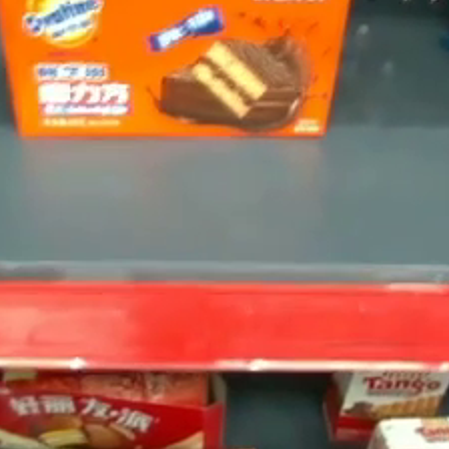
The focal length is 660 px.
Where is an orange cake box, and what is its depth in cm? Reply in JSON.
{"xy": [173, 29], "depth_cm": 34.6}
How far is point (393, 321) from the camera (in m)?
0.29
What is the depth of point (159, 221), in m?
0.32
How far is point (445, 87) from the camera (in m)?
0.42
